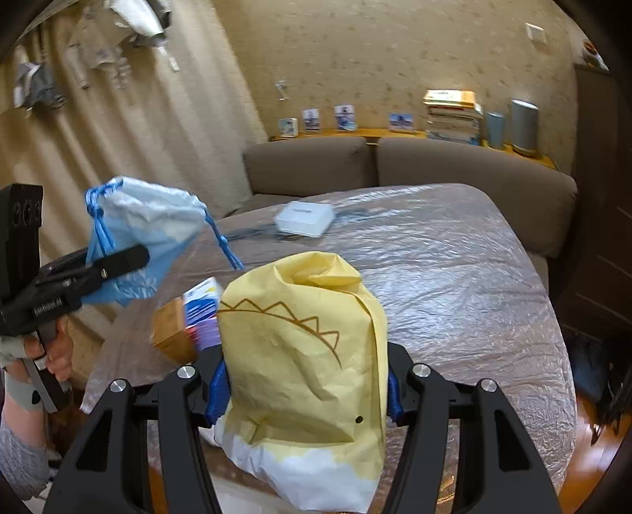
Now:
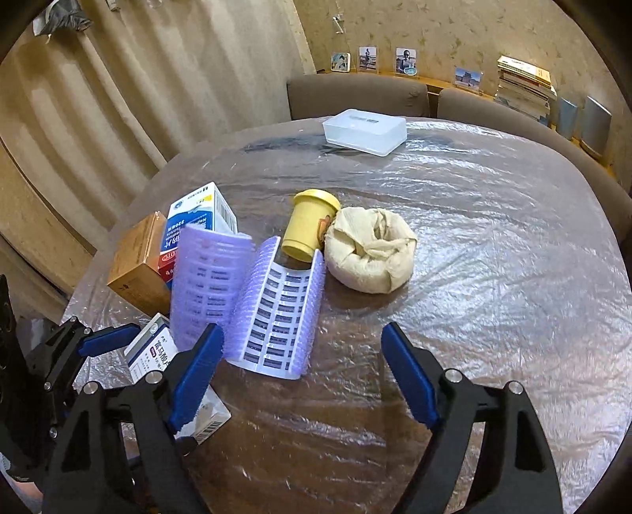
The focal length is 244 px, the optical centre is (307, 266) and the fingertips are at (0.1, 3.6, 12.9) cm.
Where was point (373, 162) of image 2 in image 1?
[311, 243]
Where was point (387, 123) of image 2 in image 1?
[318, 212]
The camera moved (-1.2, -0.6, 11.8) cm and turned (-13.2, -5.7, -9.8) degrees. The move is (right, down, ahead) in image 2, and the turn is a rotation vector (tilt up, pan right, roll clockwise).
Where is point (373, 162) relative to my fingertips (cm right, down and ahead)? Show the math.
In image 1: (311, 243)
Lens distortion: too large to triangulate
Depth by eye ≈ 22.0 cm
Right of the camera ≈ 6.6 cm
Down from the camera ≈ -10.3 cm
Offset = (right, down, depth) - fingertips = (6.6, -10.3, 22.0) - (0.1, 3.6, 12.9) = (6.5, -13.9, 9.1) cm
Is that point where the fingertips would close? no
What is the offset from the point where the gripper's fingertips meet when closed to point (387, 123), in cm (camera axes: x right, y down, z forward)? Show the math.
In image 1: (318, 212)
Lens distortion: too large to triangulate
Depth by eye ≈ 20.8 cm
Right of the camera ≈ 8.2 cm
Down from the camera ≈ -14.6 cm
Offset = (right, down, depth) - fingertips = (8.2, -14.6, 20.8) - (0.1, 3.6, 12.9) = (8.1, -18.2, 7.9) cm
Is that point where the fingertips would close? no
